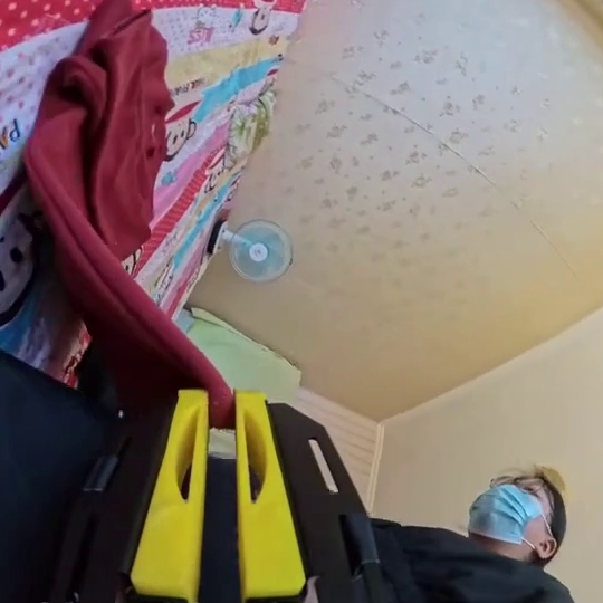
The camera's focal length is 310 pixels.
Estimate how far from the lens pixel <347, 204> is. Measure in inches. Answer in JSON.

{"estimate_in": 75}

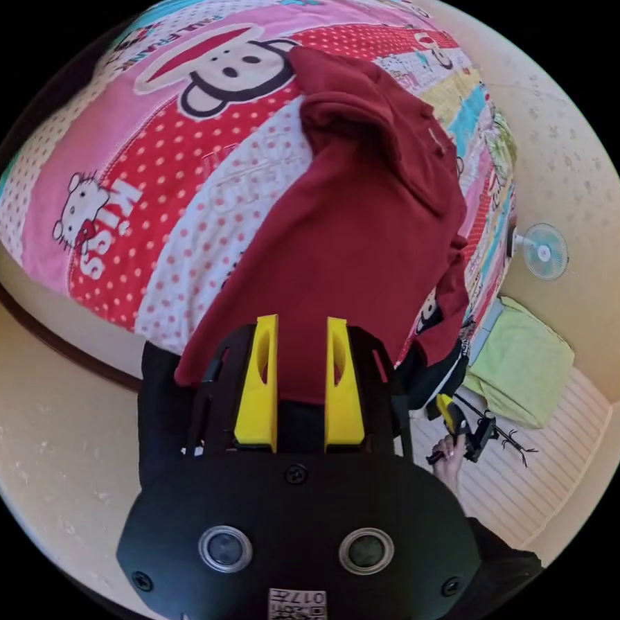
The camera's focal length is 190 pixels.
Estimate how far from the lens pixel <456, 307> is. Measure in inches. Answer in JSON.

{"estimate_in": 20}

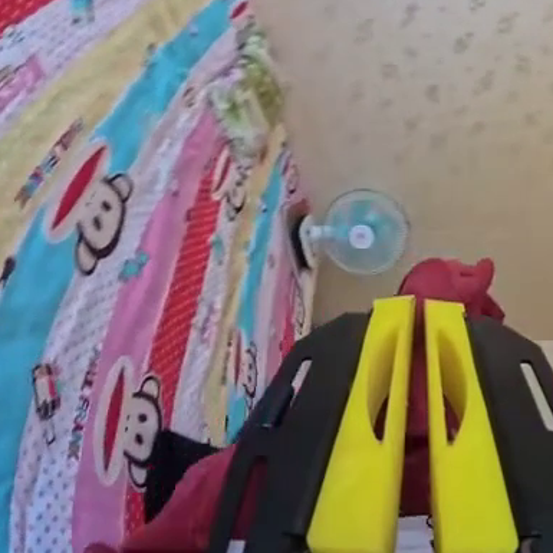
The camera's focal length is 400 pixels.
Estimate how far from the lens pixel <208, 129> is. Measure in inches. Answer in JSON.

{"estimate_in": 43}

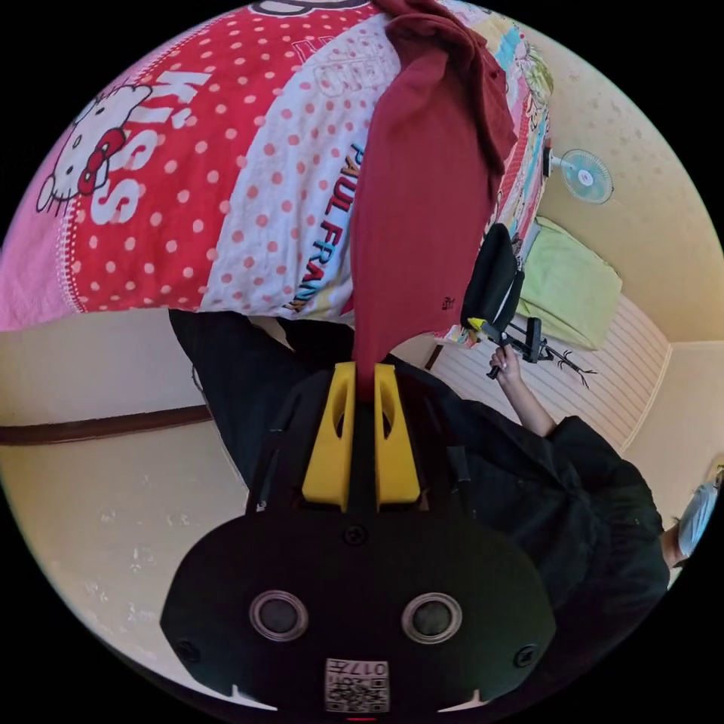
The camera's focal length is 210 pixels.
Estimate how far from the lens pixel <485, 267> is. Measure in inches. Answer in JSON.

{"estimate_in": 22}

